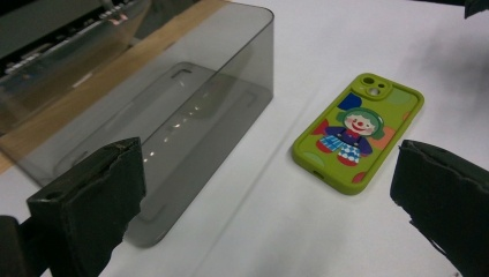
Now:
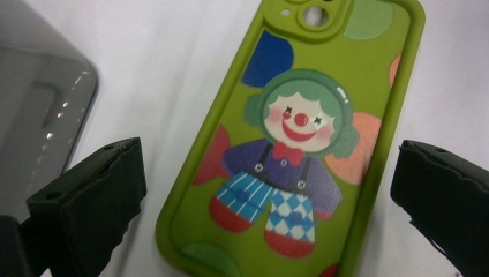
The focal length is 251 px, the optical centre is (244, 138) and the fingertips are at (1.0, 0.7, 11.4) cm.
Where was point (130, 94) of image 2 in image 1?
[285, 103]
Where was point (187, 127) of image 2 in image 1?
[308, 120]
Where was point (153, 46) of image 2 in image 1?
[298, 89]
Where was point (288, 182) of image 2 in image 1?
[350, 142]
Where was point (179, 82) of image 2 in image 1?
[307, 104]
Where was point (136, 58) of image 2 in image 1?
[290, 92]
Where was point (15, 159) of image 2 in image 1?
[233, 114]
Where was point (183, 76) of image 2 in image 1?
[310, 102]
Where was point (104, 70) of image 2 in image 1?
[275, 94]
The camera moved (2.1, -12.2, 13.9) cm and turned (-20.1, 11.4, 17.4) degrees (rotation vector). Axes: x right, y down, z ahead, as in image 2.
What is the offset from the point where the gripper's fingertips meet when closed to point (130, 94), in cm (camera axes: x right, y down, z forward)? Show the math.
Same point in image 1: (285, 103)
Lens distortion: small
Without the rotation = (285, 103) rotated by (20.1, -11.4, -17.4) degrees = (209, 2)
Parallax in y = 2 − 94 = -92 px
Pixels from centre = 2 − 138 = -136 px
Depth = (focal length × move down − pixels from centre × move ahead) ÷ parallax = (251 × (-12.2) − (-136) × 13.9) ÷ (-92) = (-3062.2 − (-1890.4)) ÷ (-92) = -1171.8 ÷ (-92) = 12.7 cm
Right of the camera = (x − centre x) × depth ÷ focal length = (130 − 244) × 12.7 ÷ 251 = -5.8 cm
Down from the camera = (y − centre y) × depth ÷ focal length = (94 − 138) × 12.7 ÷ 251 = -2.2 cm
Offset = (right, down, depth) − fingertips = (-5.8, -2.2, 12.7) − (1.0, 0.7, 11.4) = (-6.8, -2.9, 1.3) cm
Would the fingertips close on that exact spot? no
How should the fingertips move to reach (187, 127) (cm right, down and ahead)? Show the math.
Same point in image 1: (308, 120)
Lens distortion: small
Without the rotation = (308, 120) rotated by (20.1, -11.4, -17.4) degrees = (238, 16)
Parallax in y = 16 − 127 = -111 px
Pixels from centre = 16 − 138 = -122 px
Depth = (focal length × move down − pixels from centre × move ahead) ÷ parallax = (251 × (-12.2) − (-122) × 13.9) ÷ (-111) = (-3062.2 − (-1695.8)) ÷ (-111) = -1366.4 ÷ (-111) = 12.3 cm
Right of the camera = (x − centre x) × depth ÷ focal length = (187 − 244) × 12.3 ÷ 251 = -2.8 cm
Down from the camera = (y − centre y) × depth ÷ focal length = (127 − 138) × 12.3 ÷ 251 = -0.5 cm
Offset = (right, down, depth) − fingertips = (-2.8, -0.5, 12.3) − (1.0, 0.7, 11.4) = (-3.8, -1.2, 0.9) cm
Would the fingertips close on that exact spot? maybe
